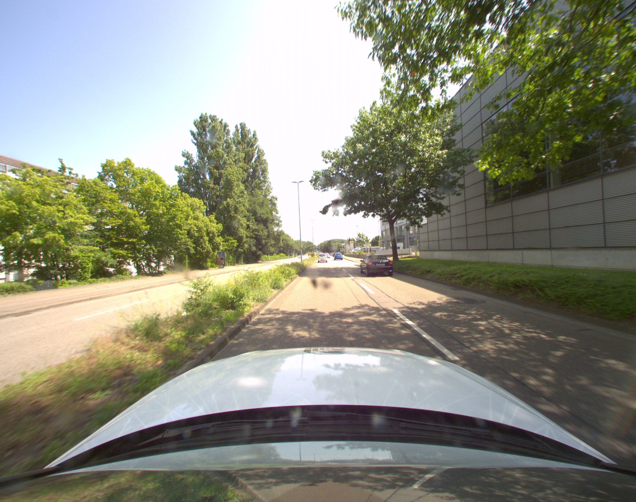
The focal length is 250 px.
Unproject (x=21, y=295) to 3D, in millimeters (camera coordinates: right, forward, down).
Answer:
(-15324, 13264, 2288)

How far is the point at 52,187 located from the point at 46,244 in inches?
141

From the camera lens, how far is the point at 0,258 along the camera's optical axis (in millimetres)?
16522

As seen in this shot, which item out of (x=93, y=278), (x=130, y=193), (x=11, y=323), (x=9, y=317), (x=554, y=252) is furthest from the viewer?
(x=130, y=193)

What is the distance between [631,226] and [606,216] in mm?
1054

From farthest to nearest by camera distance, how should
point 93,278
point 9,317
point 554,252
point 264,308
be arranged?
point 93,278 > point 554,252 > point 9,317 > point 264,308

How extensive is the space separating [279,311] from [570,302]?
22.3 ft

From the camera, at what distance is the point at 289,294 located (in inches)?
374

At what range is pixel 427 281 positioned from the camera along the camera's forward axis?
12376mm

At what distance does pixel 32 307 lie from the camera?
32.7 ft

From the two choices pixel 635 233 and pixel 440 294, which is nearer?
pixel 440 294

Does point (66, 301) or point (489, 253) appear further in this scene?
point (489, 253)

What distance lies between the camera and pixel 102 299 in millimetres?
11919

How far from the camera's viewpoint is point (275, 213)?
63.1m

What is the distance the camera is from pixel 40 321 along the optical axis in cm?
757

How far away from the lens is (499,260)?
61.7ft

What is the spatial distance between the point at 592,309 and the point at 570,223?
11588 mm

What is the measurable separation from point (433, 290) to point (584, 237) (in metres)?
9.71

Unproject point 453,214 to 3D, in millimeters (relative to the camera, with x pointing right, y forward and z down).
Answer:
(13427, 25010, -3534)

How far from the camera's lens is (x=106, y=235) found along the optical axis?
20.0 m

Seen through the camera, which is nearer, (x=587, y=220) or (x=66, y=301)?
(x=66, y=301)

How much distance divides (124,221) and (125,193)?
3.08 meters

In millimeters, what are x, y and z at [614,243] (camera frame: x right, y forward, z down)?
(13371, 11249, -333)
